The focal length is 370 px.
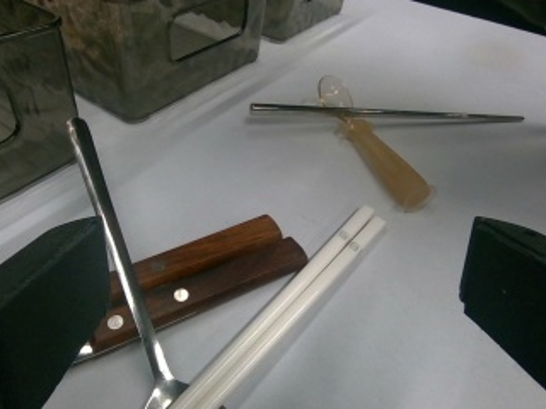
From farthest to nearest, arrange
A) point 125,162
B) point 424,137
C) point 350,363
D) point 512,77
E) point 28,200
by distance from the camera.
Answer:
point 512,77 → point 424,137 → point 125,162 → point 28,200 → point 350,363

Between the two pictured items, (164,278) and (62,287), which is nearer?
(62,287)

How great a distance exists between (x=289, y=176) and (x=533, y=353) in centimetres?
16.4

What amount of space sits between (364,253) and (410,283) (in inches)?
1.00

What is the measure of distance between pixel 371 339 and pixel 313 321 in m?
0.025

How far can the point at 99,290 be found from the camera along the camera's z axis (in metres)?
0.077

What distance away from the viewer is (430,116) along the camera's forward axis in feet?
0.980

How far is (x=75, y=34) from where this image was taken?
21.2cm

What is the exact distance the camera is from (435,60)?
0.393 metres

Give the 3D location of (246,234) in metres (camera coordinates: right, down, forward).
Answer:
(-0.013, 0.014, 0.174)

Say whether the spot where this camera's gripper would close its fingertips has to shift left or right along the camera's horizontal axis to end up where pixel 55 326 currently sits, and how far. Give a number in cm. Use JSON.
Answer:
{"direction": "left", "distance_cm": 4.2}

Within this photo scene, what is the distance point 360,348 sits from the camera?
0.153 metres

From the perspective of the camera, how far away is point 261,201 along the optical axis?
0.670 feet

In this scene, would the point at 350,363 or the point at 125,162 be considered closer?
the point at 350,363

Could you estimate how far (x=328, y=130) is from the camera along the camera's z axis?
10.47 inches

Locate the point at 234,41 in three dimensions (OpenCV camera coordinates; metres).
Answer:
(-0.030, -0.126, 0.283)

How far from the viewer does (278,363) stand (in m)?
0.142

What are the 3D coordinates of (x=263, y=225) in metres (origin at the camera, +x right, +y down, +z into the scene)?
(-0.005, 0.010, 0.180)

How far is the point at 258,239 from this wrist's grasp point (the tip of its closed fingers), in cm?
6.2

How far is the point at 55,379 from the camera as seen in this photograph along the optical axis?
64mm

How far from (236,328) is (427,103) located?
0.262 meters

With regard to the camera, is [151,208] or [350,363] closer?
[350,363]

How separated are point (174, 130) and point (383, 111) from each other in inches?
6.15

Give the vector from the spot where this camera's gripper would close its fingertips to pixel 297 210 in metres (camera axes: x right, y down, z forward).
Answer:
(0.010, -0.003, 0.091)

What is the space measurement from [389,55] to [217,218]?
290mm

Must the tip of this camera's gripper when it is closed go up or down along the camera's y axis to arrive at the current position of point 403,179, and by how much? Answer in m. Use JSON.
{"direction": "up", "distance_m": 0.021}

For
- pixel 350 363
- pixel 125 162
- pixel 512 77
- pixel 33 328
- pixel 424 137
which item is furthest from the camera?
pixel 512 77
